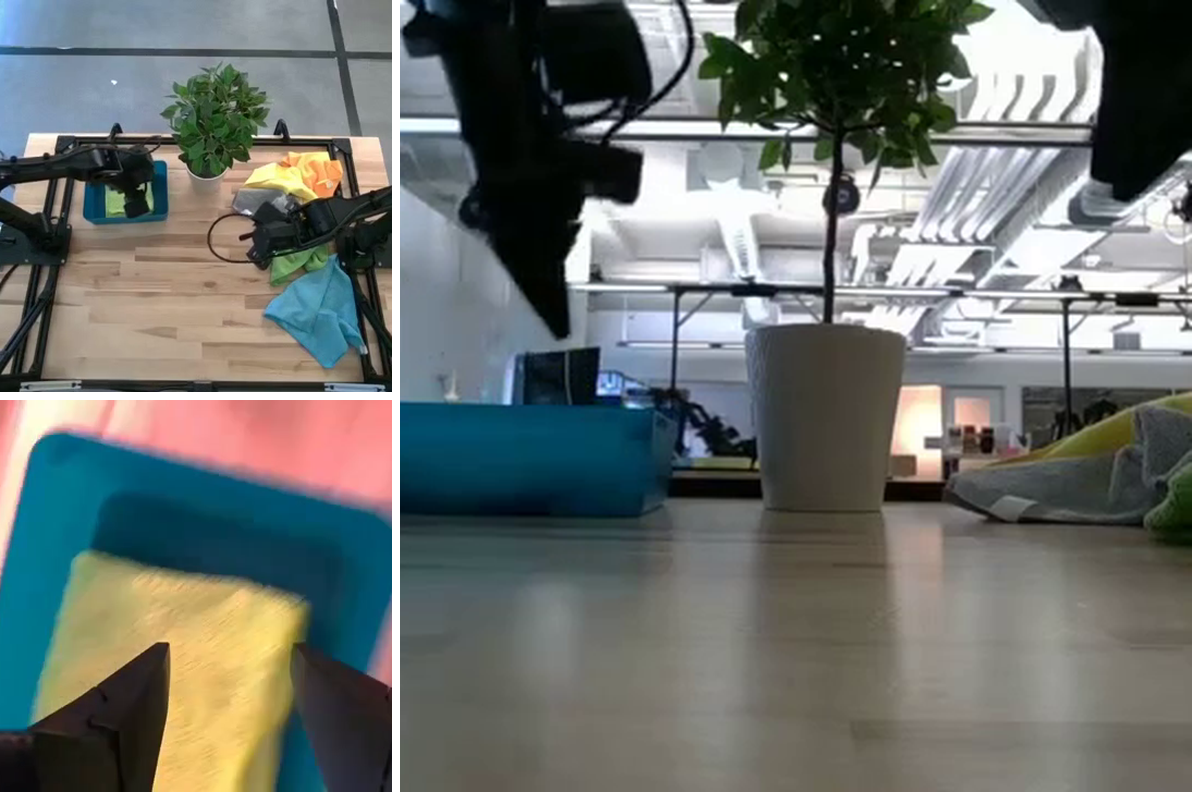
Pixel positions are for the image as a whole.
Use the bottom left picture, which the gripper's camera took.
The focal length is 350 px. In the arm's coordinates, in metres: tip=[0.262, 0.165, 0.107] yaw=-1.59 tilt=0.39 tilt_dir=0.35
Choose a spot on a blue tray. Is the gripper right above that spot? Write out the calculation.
Blue tray: at (354, 563)
Going straight down, the gripper lands at: (247, 633)
Gap right in the image ≈ 0.063 m
Gap up in the image ≈ 0.041 m
Image right, in the arm's axes = (cos(yaw), sin(yaw)) = (cos(-1.59), sin(-1.59)) = (-0.019, -1.000)
Image up, in the arm's axes = (-sin(yaw), cos(yaw)) = (1.000, -0.019)
Move = gap right · image right + gap up · image up = 0.063 · (-0.019, -1.000) + 0.041 · (1.000, -0.019) = (0.040, -0.064) m
New position = tip + move = (0.262, 0.165) + (0.040, -0.064) = (0.302, 0.101) m
Distance to move = √(0.040² + (-0.064)²) = 0.075 m
Lined up (within 0.02 m)? 0.075 ≥ 0.02, so no
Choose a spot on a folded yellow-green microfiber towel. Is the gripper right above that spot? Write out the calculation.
Folded yellow-green microfiber towel: at (181, 651)
Going straight down, the gripper lands at: (247, 633)
Gap right in the image ≈ -0.041 m
Gap up in the image ≈ -0.011 m
Image right, in the arm's axes = (cos(yaw), sin(yaw)) = (cos(-1.59), sin(-1.59)) = (-0.019, -1.000)
Image up, in the arm's axes = (-sin(yaw), cos(yaw)) = (1.000, -0.019)
Move = gap right · image right + gap up · image up = -0.041 · (-0.019, -1.000) + (-0.011) · (1.000, -0.019) = (-0.010, 0.041) m
New position = tip + move = (0.262, 0.165) + (-0.010, 0.041) = (0.252, 0.206) m
Distance to move = √((-0.010)² + 0.041²) = 0.042 m
Lined up (within 0.02 m)? 0.042 ≥ 0.02, so no
